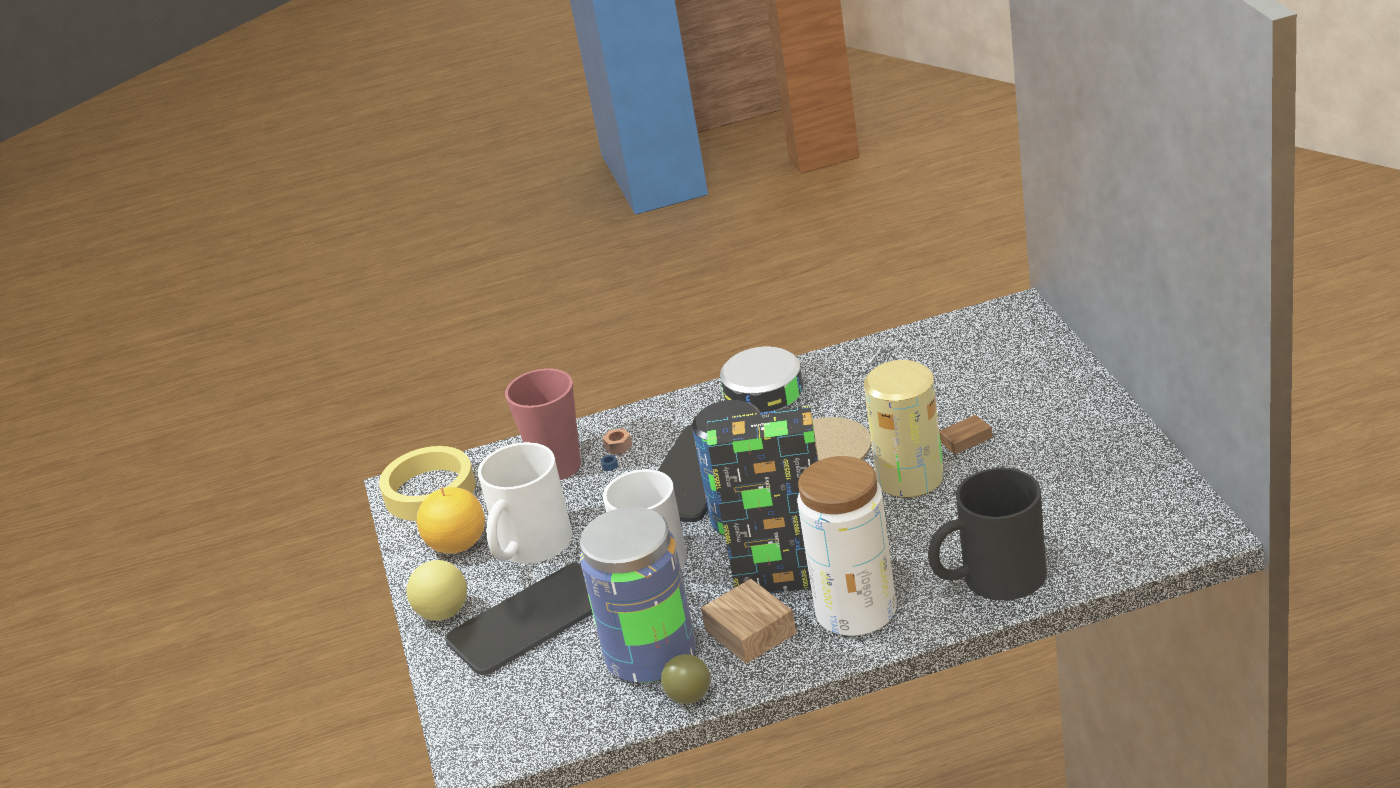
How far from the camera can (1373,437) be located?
10.473ft

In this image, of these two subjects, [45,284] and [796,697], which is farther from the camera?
[45,284]

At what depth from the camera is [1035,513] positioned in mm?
1722

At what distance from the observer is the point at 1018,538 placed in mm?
1722

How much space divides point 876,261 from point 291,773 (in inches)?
62.80

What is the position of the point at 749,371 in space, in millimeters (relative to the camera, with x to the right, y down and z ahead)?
(52, -24, 2070)

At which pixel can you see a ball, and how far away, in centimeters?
(436,590), 182.5 centimeters

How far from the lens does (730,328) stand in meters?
3.776

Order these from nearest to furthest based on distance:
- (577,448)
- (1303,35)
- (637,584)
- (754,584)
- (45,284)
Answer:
(637,584), (754,584), (577,448), (1303,35), (45,284)

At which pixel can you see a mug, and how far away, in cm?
[996,543], 172.4 cm

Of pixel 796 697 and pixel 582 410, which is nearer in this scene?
pixel 796 697

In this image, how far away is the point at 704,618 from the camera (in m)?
1.776

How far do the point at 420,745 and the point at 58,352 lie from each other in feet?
5.296

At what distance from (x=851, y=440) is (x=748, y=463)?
28.1 centimetres

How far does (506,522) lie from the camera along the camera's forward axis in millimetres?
1889

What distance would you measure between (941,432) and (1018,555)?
25.4 centimetres

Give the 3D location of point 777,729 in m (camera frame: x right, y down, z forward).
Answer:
(0.112, 0.485, 2.846)

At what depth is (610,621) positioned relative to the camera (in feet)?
5.593

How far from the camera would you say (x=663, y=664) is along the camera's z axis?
5.667 feet
